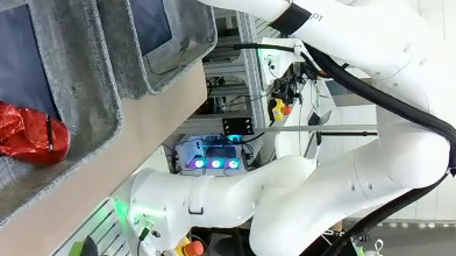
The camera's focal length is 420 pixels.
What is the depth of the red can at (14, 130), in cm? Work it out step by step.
True span: about 5.7 cm
Opposite edges: (8, 155), (21, 107)
Span in the image = sqrt((21 - 8)^2 + (155 - 107)^2) = 50 px
Depth = focal length * true span / span in the image = 420 * 5.7 / 50 = 47.9 cm
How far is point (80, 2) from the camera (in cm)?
50.4
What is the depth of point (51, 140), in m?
0.492
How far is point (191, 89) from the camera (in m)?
0.951
